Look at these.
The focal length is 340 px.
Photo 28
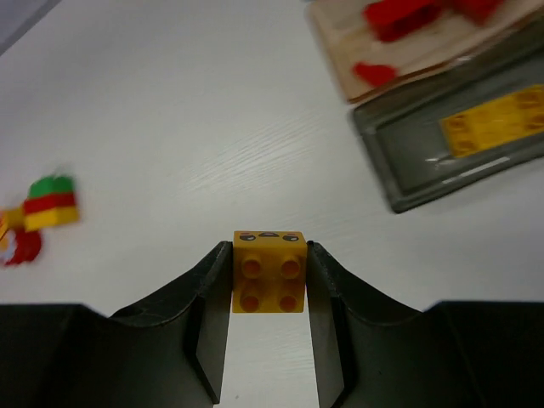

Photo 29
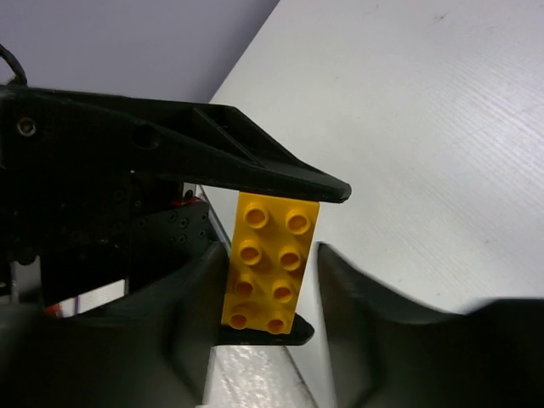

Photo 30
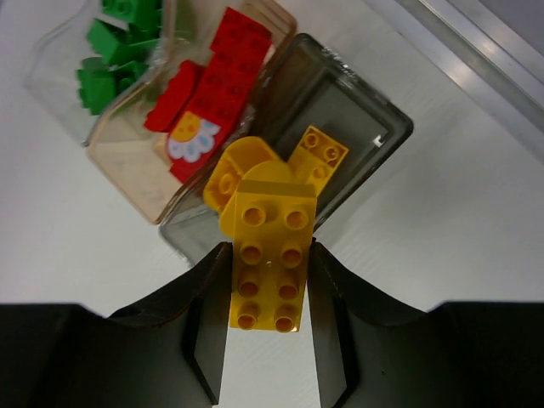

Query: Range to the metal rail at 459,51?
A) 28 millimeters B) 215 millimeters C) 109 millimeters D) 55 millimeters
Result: B
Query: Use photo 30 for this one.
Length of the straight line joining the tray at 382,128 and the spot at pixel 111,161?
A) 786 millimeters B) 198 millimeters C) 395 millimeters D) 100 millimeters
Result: B
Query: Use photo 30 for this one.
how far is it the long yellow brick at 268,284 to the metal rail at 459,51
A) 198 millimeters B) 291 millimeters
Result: A
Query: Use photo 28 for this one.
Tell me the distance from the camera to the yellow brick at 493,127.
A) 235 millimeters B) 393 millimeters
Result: A
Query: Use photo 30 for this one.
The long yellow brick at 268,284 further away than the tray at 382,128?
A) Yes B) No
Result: B
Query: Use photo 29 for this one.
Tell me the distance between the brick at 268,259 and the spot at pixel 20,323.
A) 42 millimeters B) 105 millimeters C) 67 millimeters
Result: B
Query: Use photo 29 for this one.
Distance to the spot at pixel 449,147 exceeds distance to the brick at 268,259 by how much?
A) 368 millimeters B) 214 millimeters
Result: B
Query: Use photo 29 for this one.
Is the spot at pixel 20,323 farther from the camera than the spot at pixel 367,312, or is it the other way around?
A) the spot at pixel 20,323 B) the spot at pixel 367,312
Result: B
